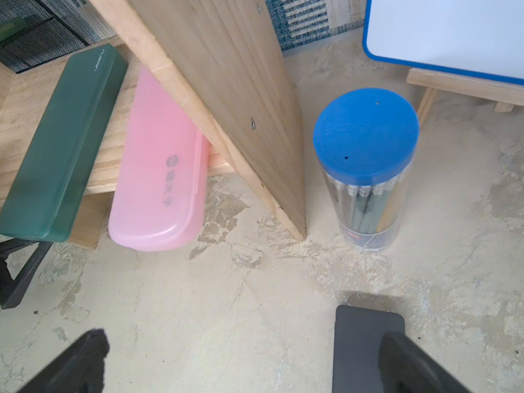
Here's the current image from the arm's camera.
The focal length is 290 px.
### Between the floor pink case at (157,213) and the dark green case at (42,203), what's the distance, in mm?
It's about 129 millimetres.

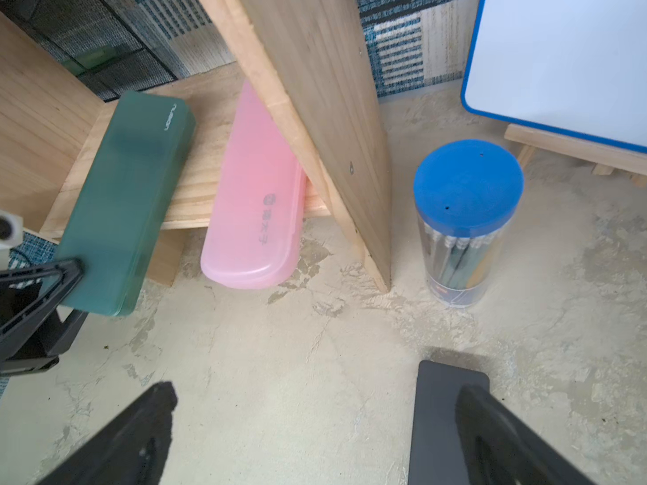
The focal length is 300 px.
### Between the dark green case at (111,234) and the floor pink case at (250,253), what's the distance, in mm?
It's about 154 millimetres.

